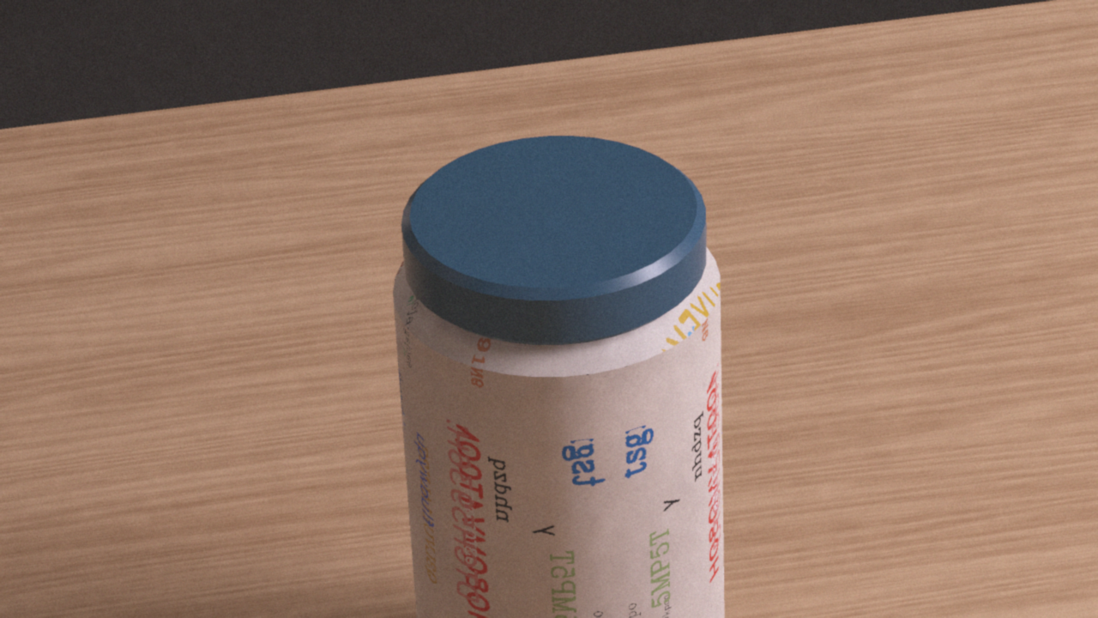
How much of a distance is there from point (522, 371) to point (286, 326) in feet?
0.823

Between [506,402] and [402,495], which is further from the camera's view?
[402,495]

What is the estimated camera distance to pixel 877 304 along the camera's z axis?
1.018 metres

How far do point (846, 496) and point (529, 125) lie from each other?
0.215 metres

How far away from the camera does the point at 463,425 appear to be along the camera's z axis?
793 millimetres

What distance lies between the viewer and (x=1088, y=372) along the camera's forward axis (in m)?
0.986

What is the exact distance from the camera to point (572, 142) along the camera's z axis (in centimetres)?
82.2

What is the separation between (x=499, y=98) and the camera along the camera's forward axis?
112.4 centimetres

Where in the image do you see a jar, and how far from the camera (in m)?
(561, 385), 0.779 m

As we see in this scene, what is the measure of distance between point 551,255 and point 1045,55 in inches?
15.41

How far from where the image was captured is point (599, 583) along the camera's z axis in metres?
0.810

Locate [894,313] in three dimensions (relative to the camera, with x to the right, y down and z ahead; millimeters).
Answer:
(98, 1, 1014)

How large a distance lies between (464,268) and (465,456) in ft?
0.151

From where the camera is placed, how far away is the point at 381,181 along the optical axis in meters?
1.084

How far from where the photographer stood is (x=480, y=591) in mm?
818

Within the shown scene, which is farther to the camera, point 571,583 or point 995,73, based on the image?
point 995,73

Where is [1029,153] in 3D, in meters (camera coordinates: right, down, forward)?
(0.146, -0.047, 1.084)

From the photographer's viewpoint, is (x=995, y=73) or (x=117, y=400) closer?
(x=117, y=400)
